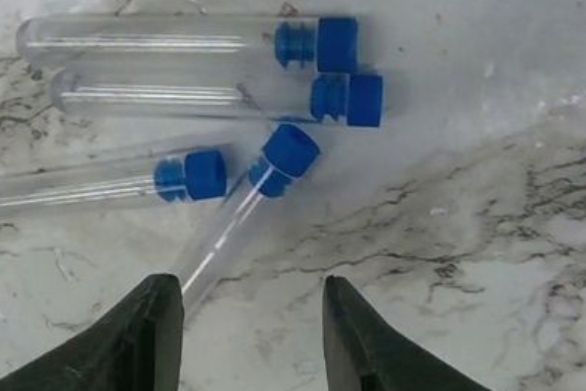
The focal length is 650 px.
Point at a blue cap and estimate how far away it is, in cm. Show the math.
Position in the image: (290, 152)
Opposite edges: (259, 191), (304, 133)
Apparent size = sqrt((304 - 259)^2 + (191 - 133)^2) = 73 px
True size ≈ 2.0 cm
Distance from the camera = focal length * true size / apparent size = 650 * 2.0 / 73 = 17.8 cm
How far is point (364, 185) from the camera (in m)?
0.173
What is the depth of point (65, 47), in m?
0.167
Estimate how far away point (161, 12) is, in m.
0.162
